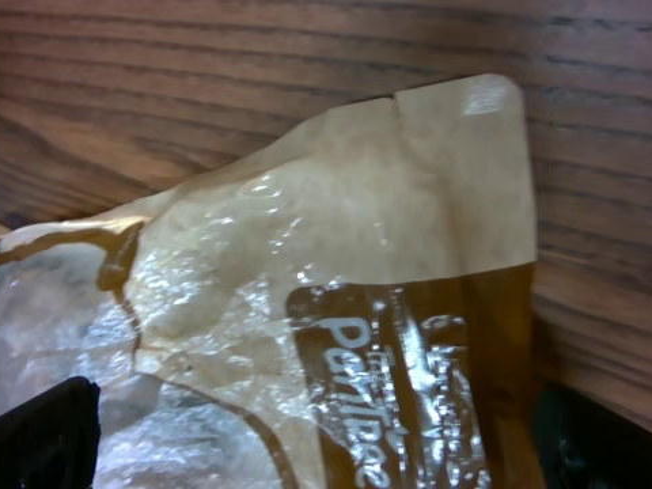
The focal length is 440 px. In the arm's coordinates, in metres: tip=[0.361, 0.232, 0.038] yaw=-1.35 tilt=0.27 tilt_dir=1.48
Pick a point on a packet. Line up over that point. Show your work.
Packet: pixel (285, 304)
Where the gripper would land: (355, 329)
Gap right in the image ≈ -0.021 m
Gap up in the image ≈ 0.004 m
Image right, in the arm's axes = (cos(yaw), sin(yaw)) = (cos(-1.35), sin(-1.35)) = (0.219, -0.976)
Image up, in the arm's axes = (-sin(yaw), cos(yaw)) = (0.976, 0.219)
Move = gap right × image right + gap up × image up = -0.021 × (0.219, -0.976) + 0.004 × (0.976, 0.219) = (-0.001, 0.021) m
New position = tip + move = (0.361, 0.232) + (-0.001, 0.021) = (0.360, 0.253) m
Length of the move = √((-0.001)² + 0.021²) = 0.021 m
Lined up before moving (within 0.02 m)? 0.021 ≥ 0.02, so no
